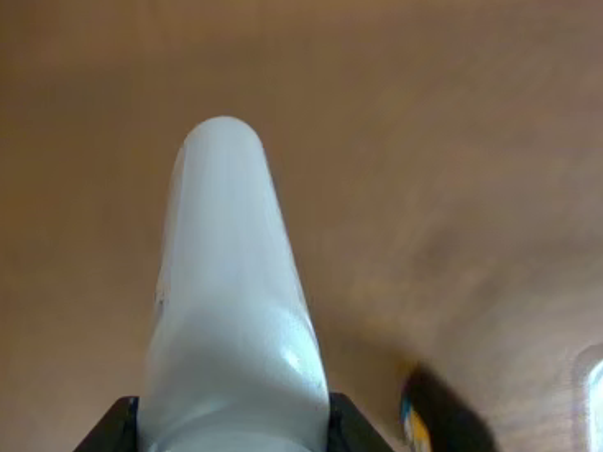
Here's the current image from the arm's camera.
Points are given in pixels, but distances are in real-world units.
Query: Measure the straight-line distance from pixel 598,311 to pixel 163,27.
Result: around 12.1 inches
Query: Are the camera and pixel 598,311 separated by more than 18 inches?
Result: no
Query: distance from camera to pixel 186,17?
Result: around 12.4 inches
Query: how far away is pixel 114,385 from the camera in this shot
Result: around 12.7 inches
